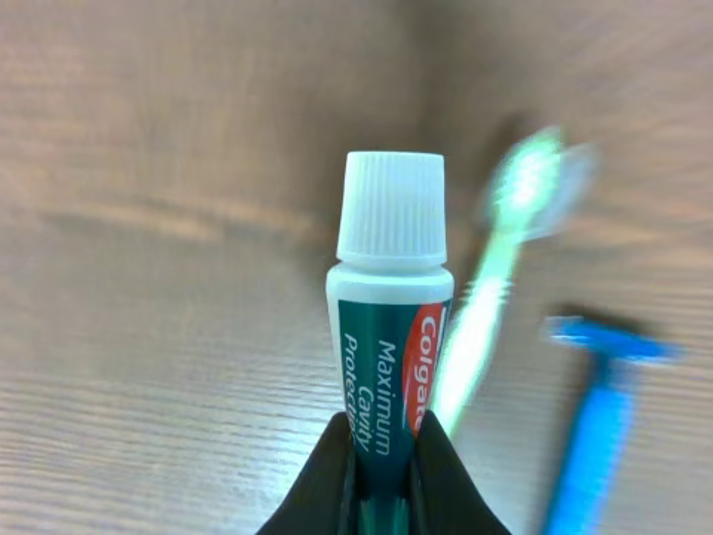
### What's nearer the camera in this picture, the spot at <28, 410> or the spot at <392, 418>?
The spot at <392, 418>.

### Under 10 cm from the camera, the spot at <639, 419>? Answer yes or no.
No.

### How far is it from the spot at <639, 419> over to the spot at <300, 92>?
~19.9 cm.

